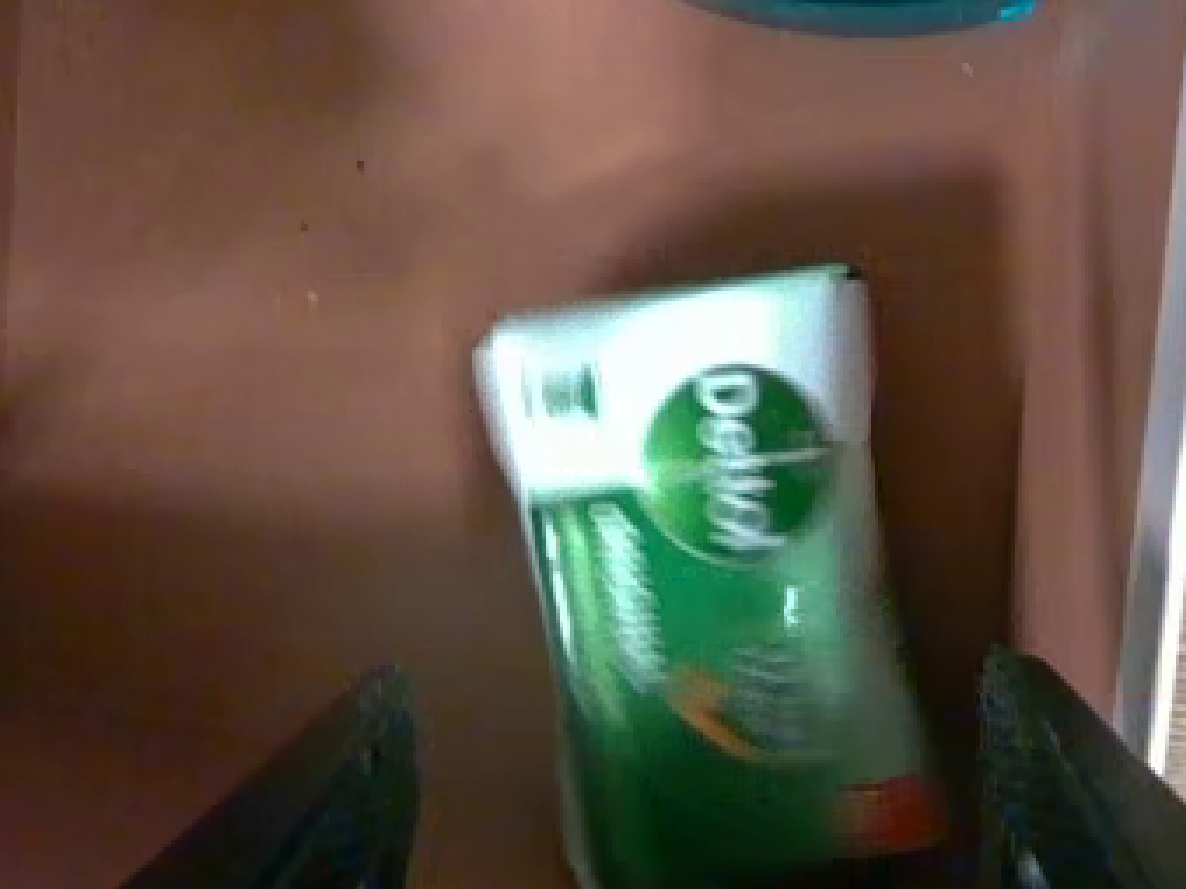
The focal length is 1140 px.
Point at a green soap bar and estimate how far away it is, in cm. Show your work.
Pixel: (676, 400)
Endpoints: (664, 296), (760, 876)
Apparent size = sqrt((760 - 664)**2 + (876 - 296)**2) = 588 px
Physical size ~ 9.4 cm
Depth = focal length * physical size / apparent size = 1140 * 9.4 / 588 = 18.2 cm
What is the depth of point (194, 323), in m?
0.215
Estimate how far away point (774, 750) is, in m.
0.178
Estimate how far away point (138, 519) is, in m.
0.218
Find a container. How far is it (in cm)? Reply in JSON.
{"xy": [110, 92], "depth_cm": 21.7}
